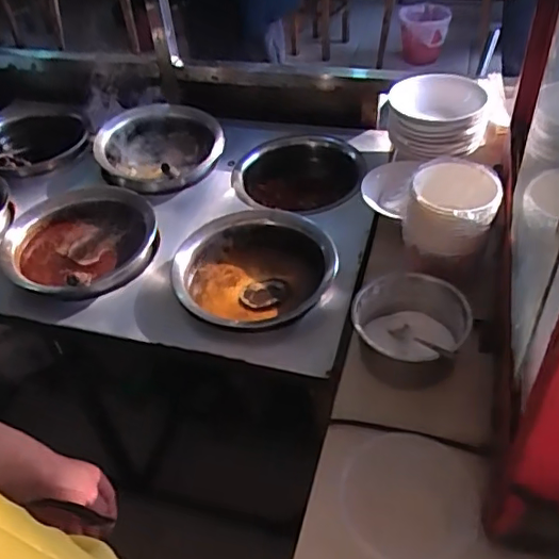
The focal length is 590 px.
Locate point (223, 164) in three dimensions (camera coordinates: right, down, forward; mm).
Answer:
(-122, -249, 1286)

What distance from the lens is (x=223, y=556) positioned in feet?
4.353

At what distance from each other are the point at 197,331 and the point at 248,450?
0.383 meters

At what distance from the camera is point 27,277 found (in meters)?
1.050

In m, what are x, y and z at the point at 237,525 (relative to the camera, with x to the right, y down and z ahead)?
(-0.093, 0.549, 1.326)

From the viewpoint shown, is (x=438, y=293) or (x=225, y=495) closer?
(x=438, y=293)

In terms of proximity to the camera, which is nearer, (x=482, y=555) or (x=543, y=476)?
(x=543, y=476)

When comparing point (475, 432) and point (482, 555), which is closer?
point (482, 555)

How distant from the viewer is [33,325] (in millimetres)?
992

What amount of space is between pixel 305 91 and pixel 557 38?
69.0 cm

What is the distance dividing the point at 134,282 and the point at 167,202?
25.7cm

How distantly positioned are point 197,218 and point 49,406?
574 millimetres

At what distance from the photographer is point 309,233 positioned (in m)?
1.045

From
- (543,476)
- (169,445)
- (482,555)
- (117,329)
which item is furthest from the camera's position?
(169,445)

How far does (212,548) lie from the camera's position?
1.332 m

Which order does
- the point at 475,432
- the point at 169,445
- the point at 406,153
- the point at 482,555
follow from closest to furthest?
the point at 482,555 < the point at 475,432 < the point at 406,153 < the point at 169,445

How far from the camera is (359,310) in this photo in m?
0.831

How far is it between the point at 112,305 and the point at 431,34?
202.9 centimetres

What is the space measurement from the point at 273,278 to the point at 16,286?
0.435 metres

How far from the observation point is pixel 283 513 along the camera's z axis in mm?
1283

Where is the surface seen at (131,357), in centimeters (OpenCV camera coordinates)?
(-25.2, 13.2, 101.3)

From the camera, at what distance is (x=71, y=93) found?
1.540 meters

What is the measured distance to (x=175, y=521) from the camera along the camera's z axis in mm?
1368
